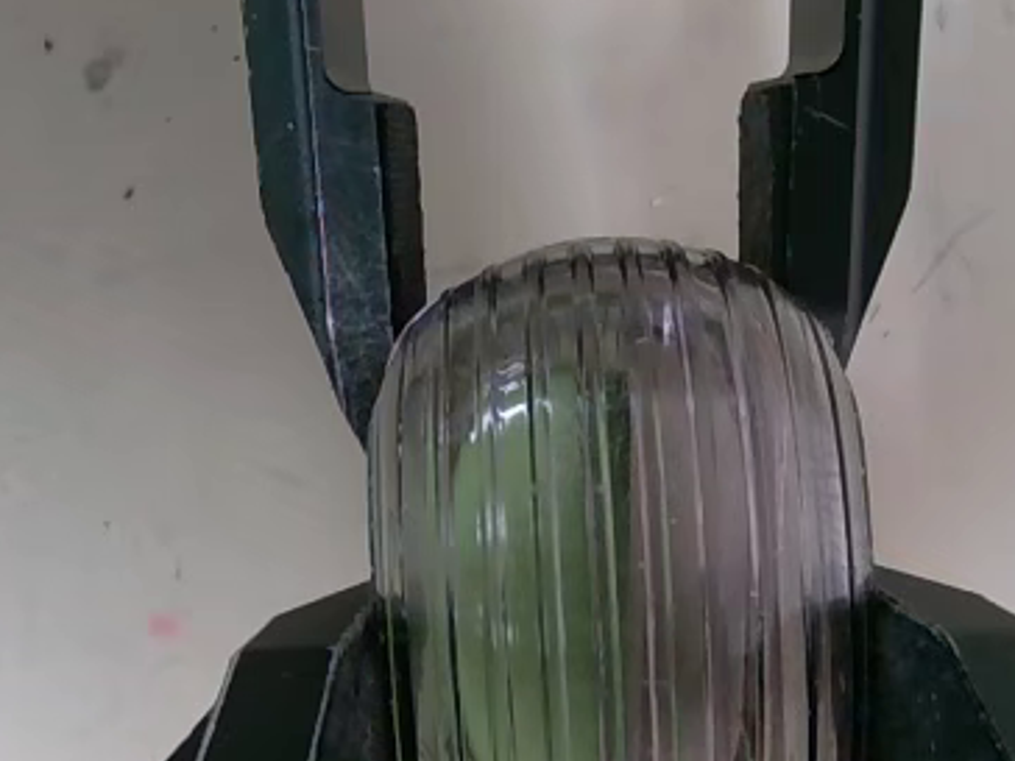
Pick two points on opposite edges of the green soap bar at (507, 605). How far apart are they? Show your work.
Real size ≈ 1.2 cm
Opposite edges: (454, 606), (605, 604)
Size in the image = √((605 − 454)² + (606 − 604)²) = 151 px
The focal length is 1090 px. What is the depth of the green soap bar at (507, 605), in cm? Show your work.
Depth = focal length × real size ÷ size in the image = 1090 × 1.2 ÷ 151 = 8.7 cm
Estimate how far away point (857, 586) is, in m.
0.090
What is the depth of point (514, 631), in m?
0.085
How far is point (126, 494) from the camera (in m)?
0.191
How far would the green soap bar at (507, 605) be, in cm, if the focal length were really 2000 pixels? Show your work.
Depth = focal length × real size ÷ size in the image = 2000 × 1.2 ÷ 151 = 15.9 cm
